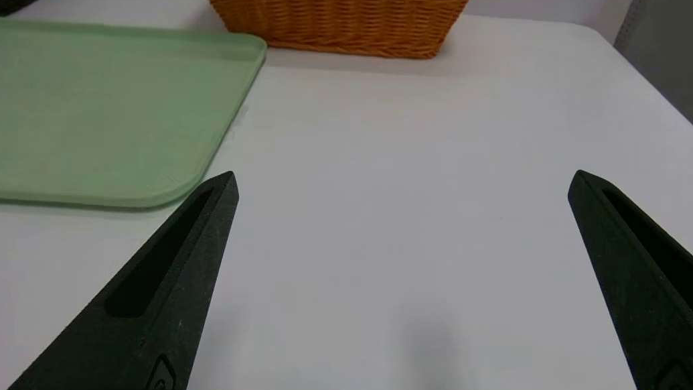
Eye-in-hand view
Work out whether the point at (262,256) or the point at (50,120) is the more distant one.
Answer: the point at (50,120)
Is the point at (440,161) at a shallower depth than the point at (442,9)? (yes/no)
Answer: yes
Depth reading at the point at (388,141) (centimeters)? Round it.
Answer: 33 cm
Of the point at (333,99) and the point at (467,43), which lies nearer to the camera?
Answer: the point at (333,99)
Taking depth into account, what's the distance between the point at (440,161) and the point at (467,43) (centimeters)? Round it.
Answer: 25 cm
